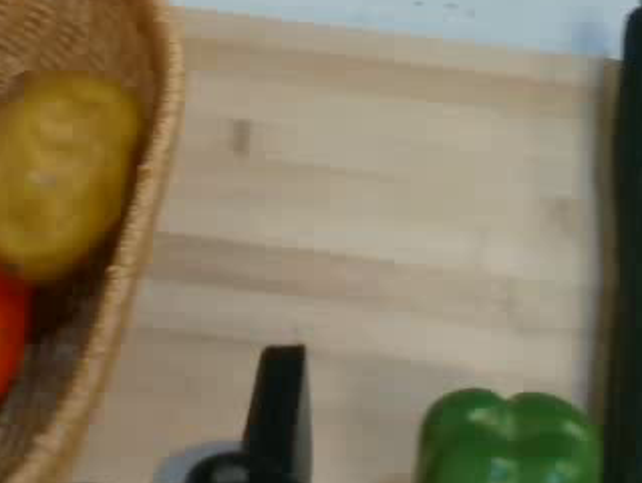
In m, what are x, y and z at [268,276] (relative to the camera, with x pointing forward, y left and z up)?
(0.526, 0.023, -0.015)

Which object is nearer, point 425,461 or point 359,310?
point 425,461

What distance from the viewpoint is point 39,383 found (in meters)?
0.466

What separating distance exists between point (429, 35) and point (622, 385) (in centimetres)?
22.5

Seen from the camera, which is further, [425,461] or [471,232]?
[471,232]

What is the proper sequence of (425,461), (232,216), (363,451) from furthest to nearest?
1. (232,216)
2. (363,451)
3. (425,461)

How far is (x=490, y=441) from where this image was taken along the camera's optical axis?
0.409 meters

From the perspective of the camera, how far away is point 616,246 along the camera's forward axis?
52.9 centimetres

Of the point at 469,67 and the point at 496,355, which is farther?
the point at 469,67

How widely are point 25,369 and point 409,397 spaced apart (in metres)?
0.151

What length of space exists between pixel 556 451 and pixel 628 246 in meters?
0.138

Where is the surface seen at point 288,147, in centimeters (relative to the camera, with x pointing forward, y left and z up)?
(56.6, 1.5, 4.4)

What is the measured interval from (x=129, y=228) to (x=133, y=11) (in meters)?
0.135

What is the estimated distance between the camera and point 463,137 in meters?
0.575

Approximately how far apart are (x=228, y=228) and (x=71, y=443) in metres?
0.162

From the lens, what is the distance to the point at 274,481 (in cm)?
13.1

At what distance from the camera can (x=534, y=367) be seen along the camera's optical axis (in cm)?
50.6

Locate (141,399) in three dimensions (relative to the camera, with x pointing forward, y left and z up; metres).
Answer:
(0.488, 0.071, -0.062)

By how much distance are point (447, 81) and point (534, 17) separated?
0.072 m

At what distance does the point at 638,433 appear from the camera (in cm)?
45.0

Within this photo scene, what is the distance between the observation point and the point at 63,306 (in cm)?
48.1

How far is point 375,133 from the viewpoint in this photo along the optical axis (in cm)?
57.3

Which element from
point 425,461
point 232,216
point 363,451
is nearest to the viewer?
point 425,461
